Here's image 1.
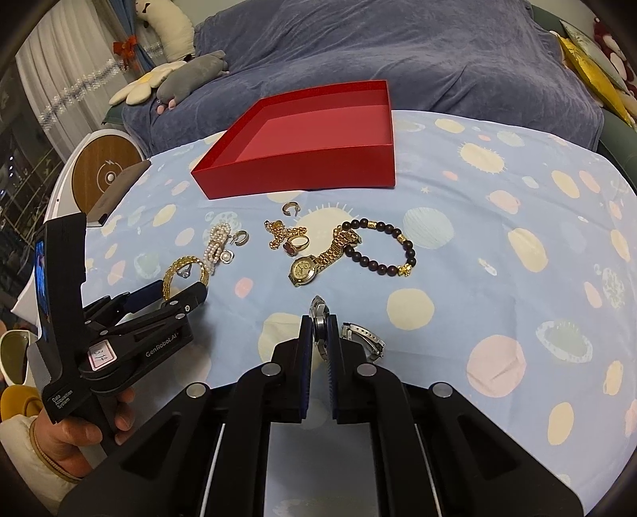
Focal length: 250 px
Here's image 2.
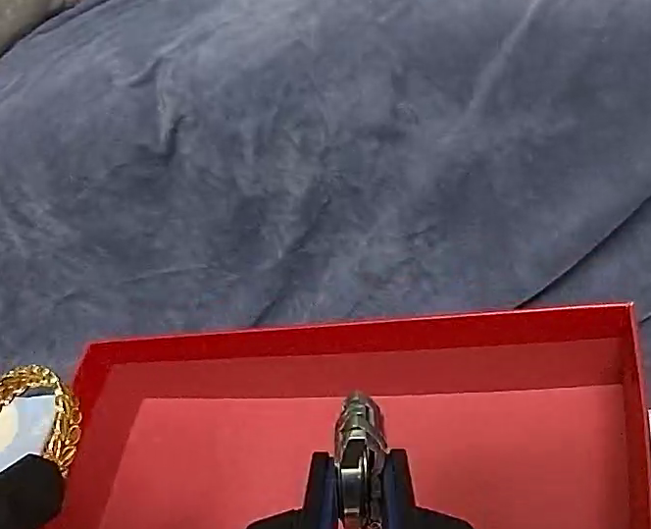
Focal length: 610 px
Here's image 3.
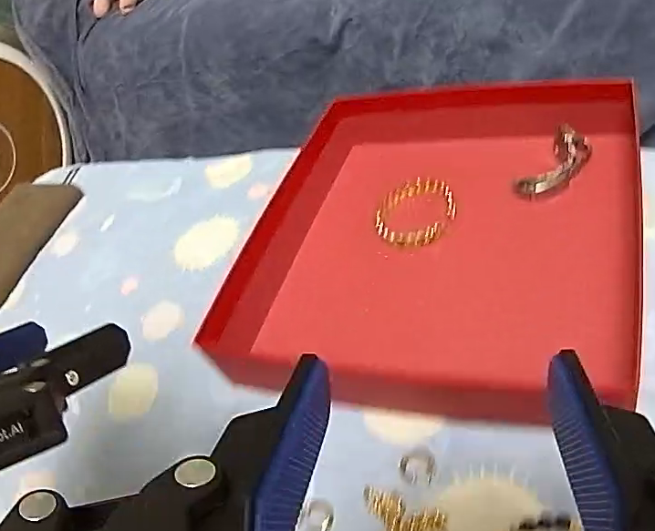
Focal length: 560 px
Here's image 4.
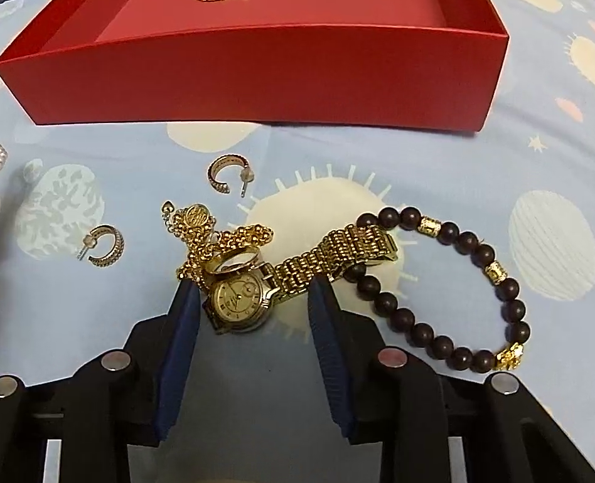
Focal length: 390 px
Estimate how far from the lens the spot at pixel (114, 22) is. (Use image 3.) 1.101 m
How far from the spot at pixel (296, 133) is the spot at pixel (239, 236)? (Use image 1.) 0.214 m
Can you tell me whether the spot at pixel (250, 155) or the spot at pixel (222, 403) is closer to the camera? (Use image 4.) the spot at pixel (222, 403)
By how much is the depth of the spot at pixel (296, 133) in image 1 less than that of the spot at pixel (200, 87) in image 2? 0.294 m
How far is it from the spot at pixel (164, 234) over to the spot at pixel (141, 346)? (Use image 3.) 0.120 m
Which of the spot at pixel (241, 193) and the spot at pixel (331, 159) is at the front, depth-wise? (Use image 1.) the spot at pixel (331, 159)
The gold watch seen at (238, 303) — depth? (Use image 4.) 0.127 m
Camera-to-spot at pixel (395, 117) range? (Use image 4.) 0.149 m
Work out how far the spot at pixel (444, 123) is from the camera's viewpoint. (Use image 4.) 0.147 m
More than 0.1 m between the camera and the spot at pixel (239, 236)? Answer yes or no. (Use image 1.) yes
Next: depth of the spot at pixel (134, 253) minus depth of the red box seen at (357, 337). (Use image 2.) 0.599 m
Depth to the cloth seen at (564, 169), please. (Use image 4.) 0.143 m
